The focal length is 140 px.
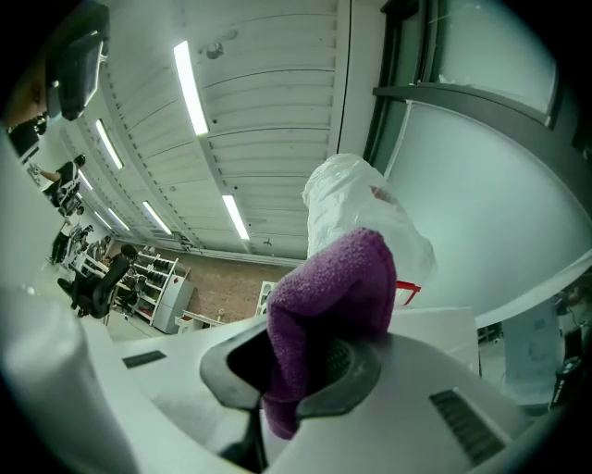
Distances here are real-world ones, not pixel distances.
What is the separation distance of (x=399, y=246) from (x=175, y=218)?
4393 millimetres

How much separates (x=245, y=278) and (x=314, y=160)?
321.2cm

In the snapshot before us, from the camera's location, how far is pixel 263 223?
9.961ft

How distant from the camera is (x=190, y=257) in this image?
3.907 meters

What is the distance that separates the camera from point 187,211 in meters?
2.870

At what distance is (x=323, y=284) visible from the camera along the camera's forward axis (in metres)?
0.062

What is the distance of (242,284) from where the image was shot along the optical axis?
3481 mm

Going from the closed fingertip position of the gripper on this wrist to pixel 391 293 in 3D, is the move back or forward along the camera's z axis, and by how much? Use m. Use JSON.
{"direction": "back", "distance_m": 0.039}

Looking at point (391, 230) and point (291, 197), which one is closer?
point (391, 230)

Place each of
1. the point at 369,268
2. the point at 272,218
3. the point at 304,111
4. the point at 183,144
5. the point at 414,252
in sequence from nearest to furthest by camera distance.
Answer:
the point at 369,268
the point at 414,252
the point at 304,111
the point at 183,144
the point at 272,218

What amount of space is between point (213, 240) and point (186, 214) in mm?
1057

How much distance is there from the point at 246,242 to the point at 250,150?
86.87 inches

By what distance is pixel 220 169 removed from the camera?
2.033 m

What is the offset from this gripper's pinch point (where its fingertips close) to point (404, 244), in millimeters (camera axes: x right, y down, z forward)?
(194, -49, 100)

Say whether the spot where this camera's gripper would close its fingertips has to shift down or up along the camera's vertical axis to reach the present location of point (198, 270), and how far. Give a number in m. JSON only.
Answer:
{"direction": "down", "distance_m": 0.804}

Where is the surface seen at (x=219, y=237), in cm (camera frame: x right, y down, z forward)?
(-211.1, -13.4, 356.8)

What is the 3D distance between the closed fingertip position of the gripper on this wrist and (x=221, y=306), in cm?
389.4

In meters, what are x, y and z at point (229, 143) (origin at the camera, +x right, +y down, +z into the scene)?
(-0.969, -1.433, 1.680)

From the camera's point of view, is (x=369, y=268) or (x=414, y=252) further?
(x=414, y=252)

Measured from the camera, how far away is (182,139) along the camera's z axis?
153.2 centimetres

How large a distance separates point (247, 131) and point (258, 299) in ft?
11.109

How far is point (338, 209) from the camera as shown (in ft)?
0.886

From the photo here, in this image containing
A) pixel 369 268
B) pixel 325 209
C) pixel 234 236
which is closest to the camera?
pixel 369 268

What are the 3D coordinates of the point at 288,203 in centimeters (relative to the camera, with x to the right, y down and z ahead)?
(-15.4, -72.2, 252.6)

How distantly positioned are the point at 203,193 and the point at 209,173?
28.22 inches

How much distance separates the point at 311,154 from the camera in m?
1.768
